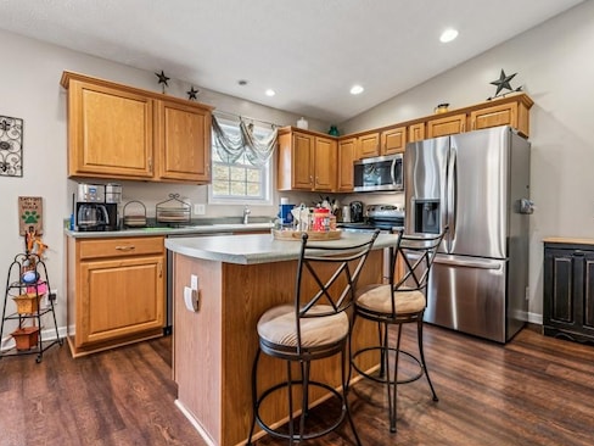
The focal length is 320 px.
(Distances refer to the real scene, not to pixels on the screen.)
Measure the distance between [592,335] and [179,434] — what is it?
3.22 m

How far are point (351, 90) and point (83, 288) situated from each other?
364 centimetres

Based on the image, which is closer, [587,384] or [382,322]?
[382,322]

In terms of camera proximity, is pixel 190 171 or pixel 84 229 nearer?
pixel 84 229

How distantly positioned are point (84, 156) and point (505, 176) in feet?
11.7

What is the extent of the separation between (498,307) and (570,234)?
1.12 metres

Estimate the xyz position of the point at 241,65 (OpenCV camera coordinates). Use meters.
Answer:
(-0.57, -1.67, 3.34)

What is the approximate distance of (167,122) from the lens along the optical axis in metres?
3.15

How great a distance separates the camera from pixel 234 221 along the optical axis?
4.11 metres

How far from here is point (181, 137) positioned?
3.25 meters

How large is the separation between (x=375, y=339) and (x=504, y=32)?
3328mm

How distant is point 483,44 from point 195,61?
3.07m

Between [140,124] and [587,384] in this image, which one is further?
[140,124]

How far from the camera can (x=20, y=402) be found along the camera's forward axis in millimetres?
1969

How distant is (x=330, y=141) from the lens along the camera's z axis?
15.6 feet

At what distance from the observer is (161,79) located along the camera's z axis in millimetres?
3273

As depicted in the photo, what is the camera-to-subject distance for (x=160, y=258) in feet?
9.40

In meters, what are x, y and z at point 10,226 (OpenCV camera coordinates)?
(-2.32, 0.02, 2.72)

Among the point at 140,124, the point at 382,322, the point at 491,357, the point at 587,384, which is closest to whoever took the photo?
the point at 382,322

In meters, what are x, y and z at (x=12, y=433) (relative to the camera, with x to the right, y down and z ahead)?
(-1.41, 1.04, 1.71)

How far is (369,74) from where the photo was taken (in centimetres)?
381

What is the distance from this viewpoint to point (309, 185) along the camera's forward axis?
14.7ft

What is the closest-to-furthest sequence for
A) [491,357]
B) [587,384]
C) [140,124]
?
[587,384] → [491,357] → [140,124]
